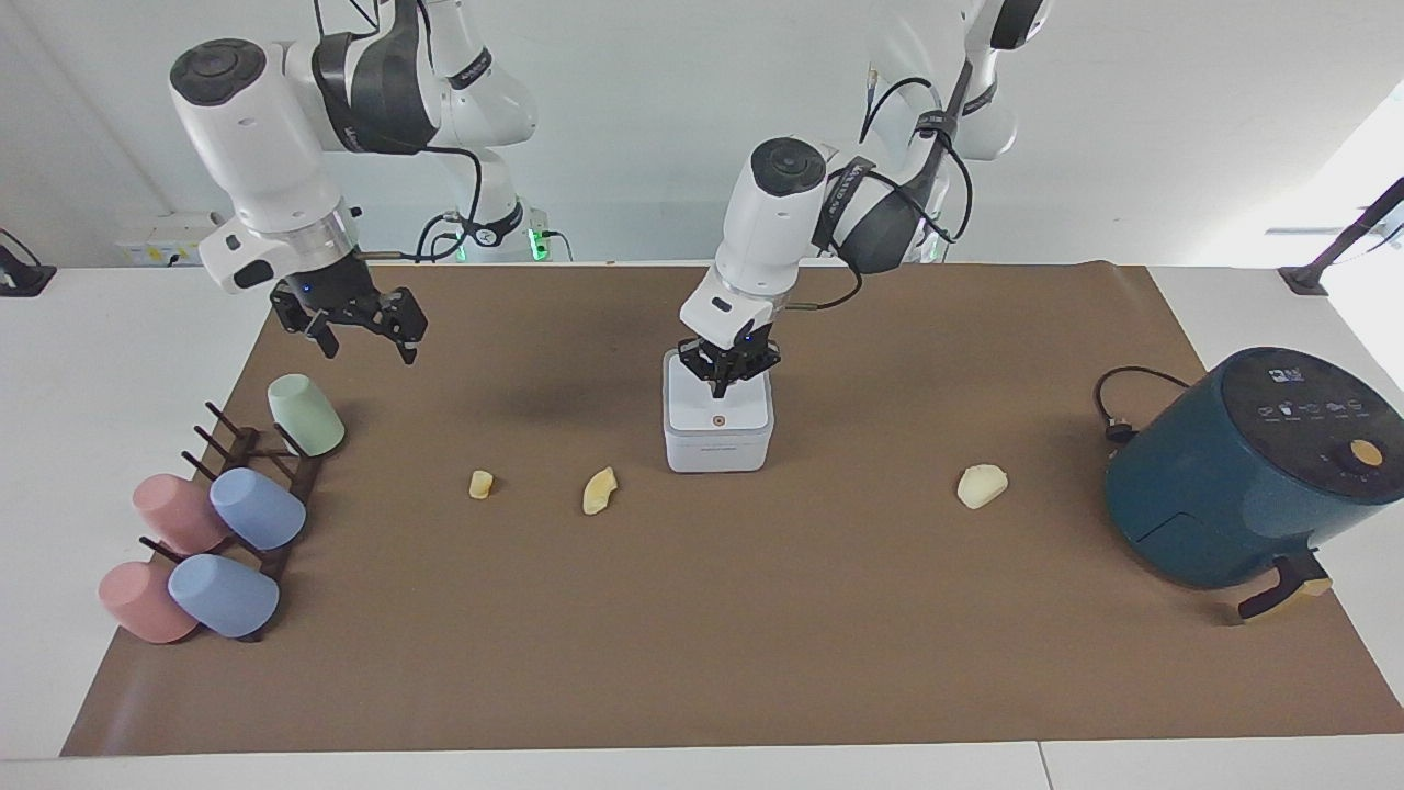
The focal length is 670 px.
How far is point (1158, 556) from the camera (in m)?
0.892
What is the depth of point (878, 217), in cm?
65.1
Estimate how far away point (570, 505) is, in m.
0.956
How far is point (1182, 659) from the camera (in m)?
0.852
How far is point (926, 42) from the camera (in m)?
0.695
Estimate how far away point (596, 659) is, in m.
0.837
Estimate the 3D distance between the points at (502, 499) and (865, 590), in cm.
51.9
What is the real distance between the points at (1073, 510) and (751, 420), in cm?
49.0
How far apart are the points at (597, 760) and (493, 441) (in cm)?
46.9
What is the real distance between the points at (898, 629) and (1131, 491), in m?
0.373
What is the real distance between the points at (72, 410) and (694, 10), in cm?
136.4
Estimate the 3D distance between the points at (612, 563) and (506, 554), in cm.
14.6
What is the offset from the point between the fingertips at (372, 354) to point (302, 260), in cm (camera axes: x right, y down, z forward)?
2.1, -7.5, -17.3
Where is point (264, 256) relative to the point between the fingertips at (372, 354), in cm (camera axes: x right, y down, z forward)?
0.1, -7.5, -19.4
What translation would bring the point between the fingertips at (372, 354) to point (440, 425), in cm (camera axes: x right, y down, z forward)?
-1.7, 9.3, 24.8
